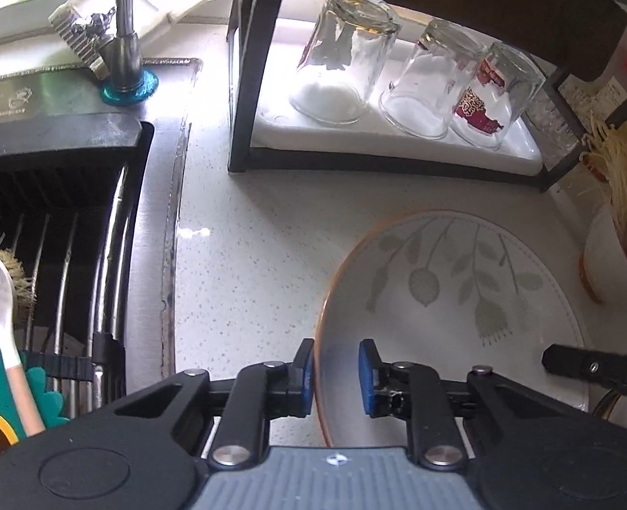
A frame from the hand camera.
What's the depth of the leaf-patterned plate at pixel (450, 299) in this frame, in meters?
0.204 meters
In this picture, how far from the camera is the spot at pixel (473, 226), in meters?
0.202 meters
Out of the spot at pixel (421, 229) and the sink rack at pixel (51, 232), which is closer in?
The spot at pixel (421, 229)
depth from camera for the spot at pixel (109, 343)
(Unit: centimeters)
16.0 centimeters
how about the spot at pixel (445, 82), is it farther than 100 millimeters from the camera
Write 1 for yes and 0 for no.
1
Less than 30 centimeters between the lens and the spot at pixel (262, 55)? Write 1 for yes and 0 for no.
1
